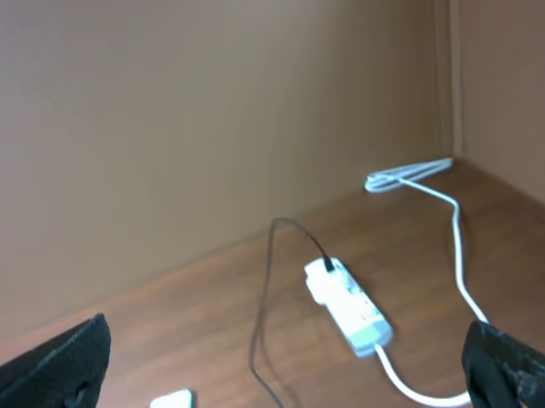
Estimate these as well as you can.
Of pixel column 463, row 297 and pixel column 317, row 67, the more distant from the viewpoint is pixel column 317, row 67.
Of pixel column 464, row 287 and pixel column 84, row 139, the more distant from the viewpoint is pixel column 84, row 139.
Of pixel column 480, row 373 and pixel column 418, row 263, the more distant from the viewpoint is pixel column 418, row 263.
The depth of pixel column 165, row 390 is 60.6 centimeters.
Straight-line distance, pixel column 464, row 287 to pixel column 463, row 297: 2.1 centimeters.
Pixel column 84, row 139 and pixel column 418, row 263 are 64.9 centimeters apart.
